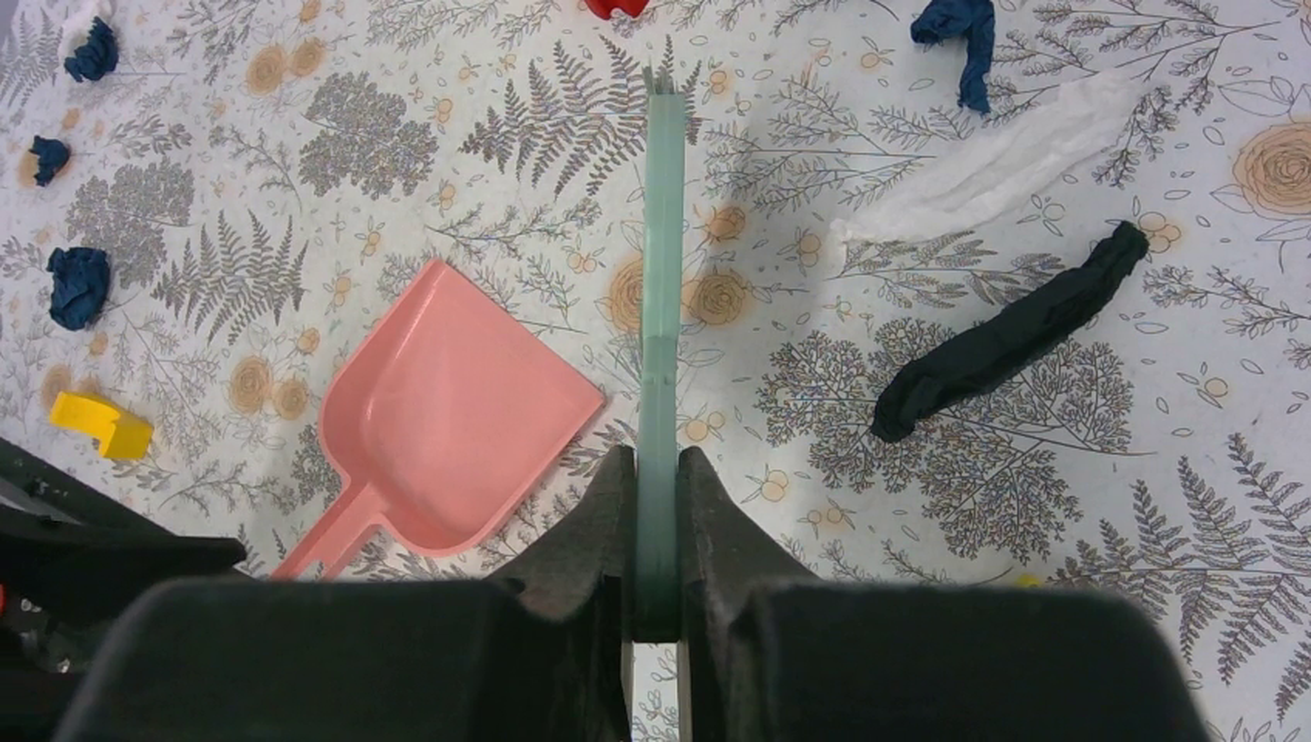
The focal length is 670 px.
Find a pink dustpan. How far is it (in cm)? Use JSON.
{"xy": [456, 405], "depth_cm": 38.7}
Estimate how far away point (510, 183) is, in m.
0.397
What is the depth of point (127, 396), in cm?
49.4
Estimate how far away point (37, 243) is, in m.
0.566
